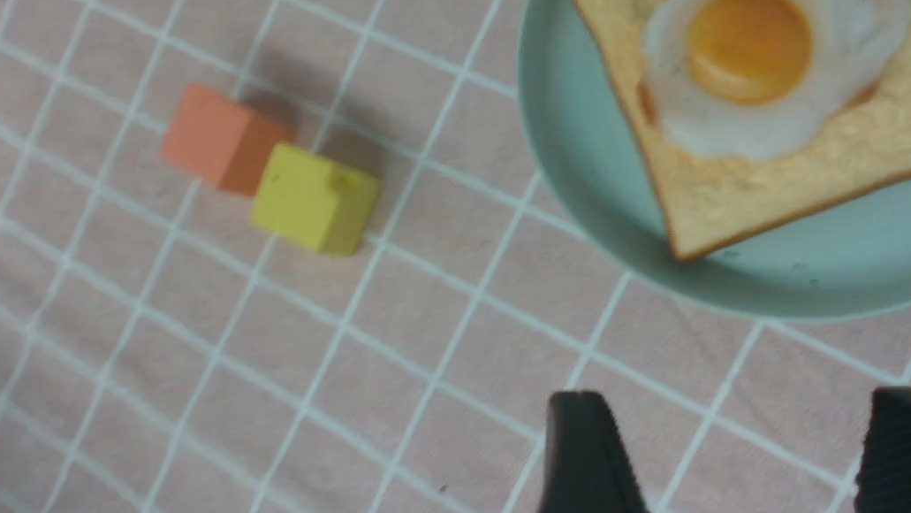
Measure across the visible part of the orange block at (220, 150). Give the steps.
True size ~ 3.5 cm
Endpoints: (205, 180), (244, 105)
Size in pixels = sqrt((244 - 205)**2 + (180 - 105)**2) = 85 px
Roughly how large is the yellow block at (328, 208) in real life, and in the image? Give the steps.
True size ~ 4.7 cm
Endpoints: (261, 181), (366, 223)
Size in pixels = sqrt((366 - 261)**2 + (223 - 181)**2) = 113 px
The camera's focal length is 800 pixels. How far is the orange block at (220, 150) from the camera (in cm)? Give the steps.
Depth = focal length * true size / size in pixels = 800 * 3.5 / 85 = 32.9 cm
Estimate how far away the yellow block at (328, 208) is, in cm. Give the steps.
Depth = focal length * true size / size in pixels = 800 * 4.7 / 113 = 33.3 cm
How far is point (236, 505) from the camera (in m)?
0.36
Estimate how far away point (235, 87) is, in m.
0.37
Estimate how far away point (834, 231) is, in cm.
28.0
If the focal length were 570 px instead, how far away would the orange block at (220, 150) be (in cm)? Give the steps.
Depth = focal length * true size / size in pixels = 570 * 3.5 / 85 = 23.5 cm
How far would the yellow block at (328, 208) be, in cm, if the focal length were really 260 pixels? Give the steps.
Depth = focal length * true size / size in pixels = 260 * 4.7 / 113 = 10.8 cm
